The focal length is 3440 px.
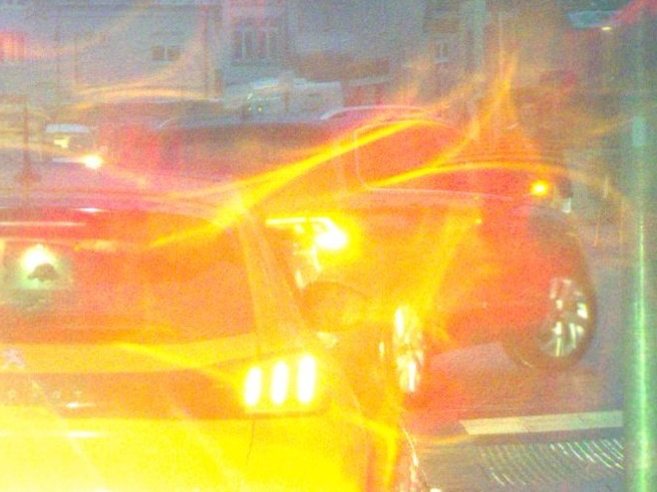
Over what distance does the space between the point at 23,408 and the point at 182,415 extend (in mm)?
355

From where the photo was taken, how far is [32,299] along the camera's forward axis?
797cm

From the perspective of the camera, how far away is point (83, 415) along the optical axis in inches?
302

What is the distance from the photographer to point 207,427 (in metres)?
7.69

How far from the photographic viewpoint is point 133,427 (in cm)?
767

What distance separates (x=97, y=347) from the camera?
7697mm

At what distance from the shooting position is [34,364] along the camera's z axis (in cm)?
767

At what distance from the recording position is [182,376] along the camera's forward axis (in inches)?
304

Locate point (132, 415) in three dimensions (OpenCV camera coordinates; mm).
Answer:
(-438, 376, 7682)

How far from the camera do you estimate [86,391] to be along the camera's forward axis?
7.71 meters

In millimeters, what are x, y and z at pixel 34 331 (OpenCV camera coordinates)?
(-663, 191, 7739)

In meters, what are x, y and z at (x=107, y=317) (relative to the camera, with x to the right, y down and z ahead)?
(-0.49, 0.16, 7.64)

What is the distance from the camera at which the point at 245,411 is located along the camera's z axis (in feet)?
25.3
